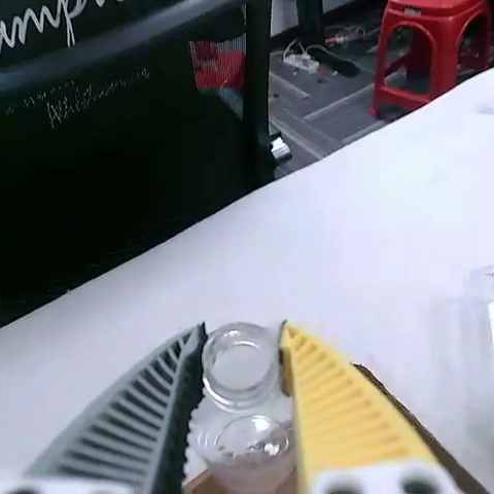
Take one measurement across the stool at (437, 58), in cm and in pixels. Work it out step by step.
Physical size ≈ 32.0 cm
Endpoints: (377, 58), (488, 58)
Apparent size = 488 - 377 = 111 px
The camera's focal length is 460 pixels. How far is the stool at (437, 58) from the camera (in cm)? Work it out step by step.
Depth = focal length * physical size / apparent size = 460 * 32.0 / 111 = 132.6 cm
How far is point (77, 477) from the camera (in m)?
0.077
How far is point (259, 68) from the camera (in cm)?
54.3
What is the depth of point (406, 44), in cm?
156.6
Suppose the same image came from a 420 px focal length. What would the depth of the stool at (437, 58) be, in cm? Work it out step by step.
Depth = focal length * physical size / apparent size = 420 * 32.0 / 111 = 121.1 cm
